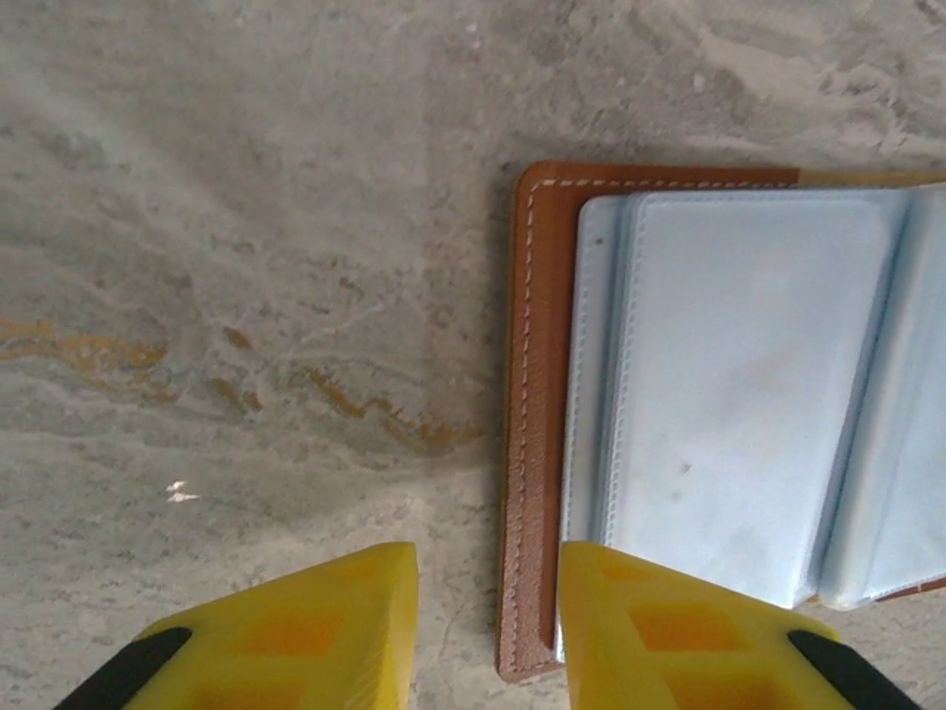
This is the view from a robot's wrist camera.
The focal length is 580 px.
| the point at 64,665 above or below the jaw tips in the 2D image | Below |
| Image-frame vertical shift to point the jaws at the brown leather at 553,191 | Up |
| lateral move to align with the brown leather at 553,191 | 1.0 centimeters right |
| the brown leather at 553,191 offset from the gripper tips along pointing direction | 2.6 centimeters |
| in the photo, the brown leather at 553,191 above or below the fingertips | Above |
